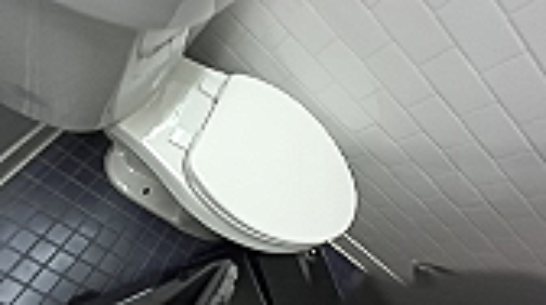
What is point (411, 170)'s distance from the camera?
0.82m

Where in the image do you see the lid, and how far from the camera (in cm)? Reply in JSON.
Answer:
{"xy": [271, 157], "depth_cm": 65.3}

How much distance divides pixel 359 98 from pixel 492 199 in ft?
1.53

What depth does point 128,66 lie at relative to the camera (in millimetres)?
389

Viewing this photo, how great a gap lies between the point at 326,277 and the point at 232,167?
48.7cm

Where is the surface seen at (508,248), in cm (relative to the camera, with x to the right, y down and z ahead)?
(74.6, 27.4, 90.1)

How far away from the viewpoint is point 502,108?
59.8 centimetres

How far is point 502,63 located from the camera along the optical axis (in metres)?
0.54

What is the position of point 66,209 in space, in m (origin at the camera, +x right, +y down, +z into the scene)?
(-0.567, 0.136, 0.810)

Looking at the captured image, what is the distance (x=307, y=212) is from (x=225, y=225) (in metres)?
0.19

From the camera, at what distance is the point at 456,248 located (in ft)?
3.29

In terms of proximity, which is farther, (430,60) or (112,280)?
(112,280)

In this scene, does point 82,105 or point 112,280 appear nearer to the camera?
point 82,105

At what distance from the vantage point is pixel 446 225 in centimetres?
93.3

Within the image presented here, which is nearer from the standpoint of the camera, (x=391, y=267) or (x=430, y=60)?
(x=430, y=60)

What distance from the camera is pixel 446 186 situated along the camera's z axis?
32.02 inches

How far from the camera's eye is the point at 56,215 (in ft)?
2.60

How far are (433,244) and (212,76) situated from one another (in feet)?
3.11
